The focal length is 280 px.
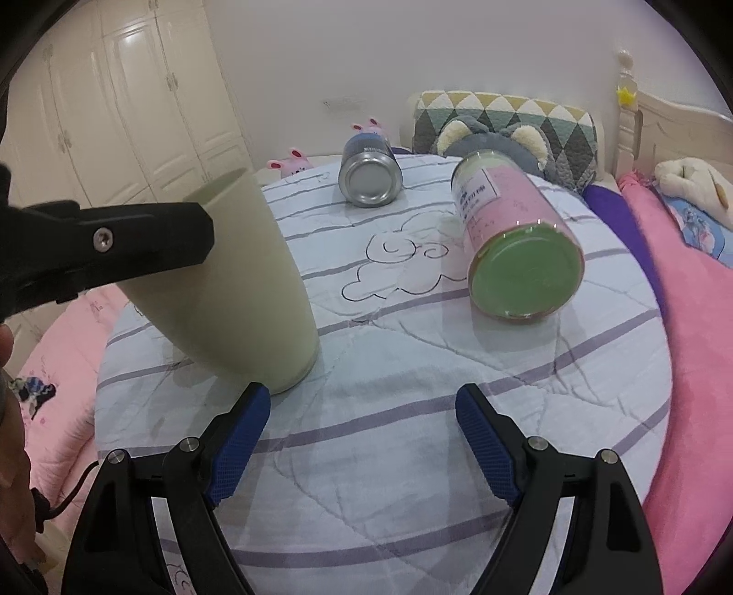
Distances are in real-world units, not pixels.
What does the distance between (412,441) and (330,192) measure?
30.8cm

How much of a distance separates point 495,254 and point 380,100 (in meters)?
1.327

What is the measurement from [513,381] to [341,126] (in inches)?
61.02

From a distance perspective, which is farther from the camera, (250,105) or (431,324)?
(250,105)

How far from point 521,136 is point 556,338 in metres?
0.806

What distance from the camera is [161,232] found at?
0.181 ft

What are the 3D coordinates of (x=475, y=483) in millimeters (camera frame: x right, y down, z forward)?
(46, 69, 93)

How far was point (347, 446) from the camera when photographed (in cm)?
11.7

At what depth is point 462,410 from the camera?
10.5 cm

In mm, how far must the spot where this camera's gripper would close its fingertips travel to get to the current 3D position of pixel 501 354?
73

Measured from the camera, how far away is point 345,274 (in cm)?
20.6

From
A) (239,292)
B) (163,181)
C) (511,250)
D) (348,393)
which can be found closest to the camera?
(239,292)

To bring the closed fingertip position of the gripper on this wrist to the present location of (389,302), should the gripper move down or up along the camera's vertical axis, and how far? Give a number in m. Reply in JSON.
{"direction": "up", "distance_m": 0.044}

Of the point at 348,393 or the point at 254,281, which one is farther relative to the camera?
the point at 348,393

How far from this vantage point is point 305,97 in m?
1.207

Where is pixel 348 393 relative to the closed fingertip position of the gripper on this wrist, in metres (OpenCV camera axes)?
(-0.008, 0.003, 0.007)

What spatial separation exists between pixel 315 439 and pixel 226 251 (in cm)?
9.1

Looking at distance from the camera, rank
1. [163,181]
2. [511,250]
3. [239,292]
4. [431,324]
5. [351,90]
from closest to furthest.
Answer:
[239,292] → [511,250] → [431,324] → [351,90] → [163,181]

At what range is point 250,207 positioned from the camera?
0.087 m

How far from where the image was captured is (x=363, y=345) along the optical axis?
0.513 feet

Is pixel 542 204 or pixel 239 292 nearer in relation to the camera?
pixel 239 292

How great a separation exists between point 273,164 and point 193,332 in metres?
0.663

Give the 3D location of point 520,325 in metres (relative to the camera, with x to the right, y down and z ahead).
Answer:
(0.090, 0.007, 0.143)

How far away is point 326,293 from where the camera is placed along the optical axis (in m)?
0.195

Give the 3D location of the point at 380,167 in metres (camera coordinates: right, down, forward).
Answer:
(0.018, -0.144, 0.251)

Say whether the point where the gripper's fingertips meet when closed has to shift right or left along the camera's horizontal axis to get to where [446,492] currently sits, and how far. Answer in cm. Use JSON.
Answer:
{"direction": "right", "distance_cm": 3.3}

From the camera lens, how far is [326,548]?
0.083 m
